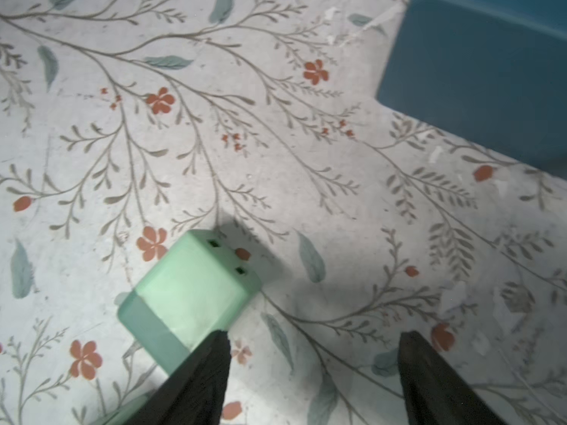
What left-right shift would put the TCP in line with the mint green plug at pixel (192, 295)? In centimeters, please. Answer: left 5.4
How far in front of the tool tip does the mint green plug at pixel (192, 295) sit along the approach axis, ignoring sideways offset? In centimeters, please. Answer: 1.7
